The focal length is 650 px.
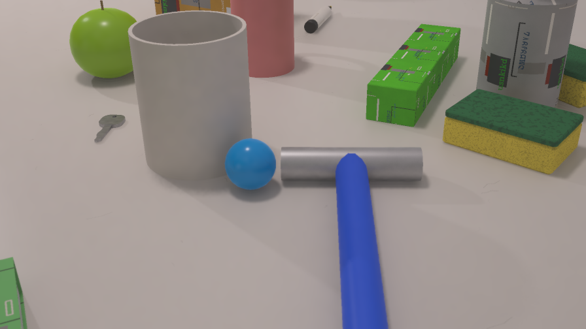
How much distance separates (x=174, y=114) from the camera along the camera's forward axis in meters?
0.50

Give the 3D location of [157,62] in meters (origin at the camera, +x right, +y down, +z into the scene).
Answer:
(-0.100, -0.075, 0.481)

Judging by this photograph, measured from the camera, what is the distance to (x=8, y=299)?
0.36 m

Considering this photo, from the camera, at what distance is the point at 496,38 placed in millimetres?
599

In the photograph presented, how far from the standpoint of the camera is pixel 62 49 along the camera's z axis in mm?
814

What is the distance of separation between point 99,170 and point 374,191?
22.8cm

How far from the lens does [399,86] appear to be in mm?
596

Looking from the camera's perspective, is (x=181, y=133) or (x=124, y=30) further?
(x=124, y=30)

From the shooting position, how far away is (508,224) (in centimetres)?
46.5

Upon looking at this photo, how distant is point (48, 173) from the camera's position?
539mm

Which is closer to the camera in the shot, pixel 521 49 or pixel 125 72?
pixel 521 49

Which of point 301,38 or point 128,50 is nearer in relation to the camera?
point 128,50

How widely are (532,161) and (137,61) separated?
0.32 m

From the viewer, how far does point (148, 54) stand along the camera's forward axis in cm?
48.1

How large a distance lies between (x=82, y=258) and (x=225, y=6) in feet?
1.63

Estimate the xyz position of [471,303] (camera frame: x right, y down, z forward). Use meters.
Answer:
(0.107, 0.084, 0.391)

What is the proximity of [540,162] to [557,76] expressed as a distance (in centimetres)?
12.5
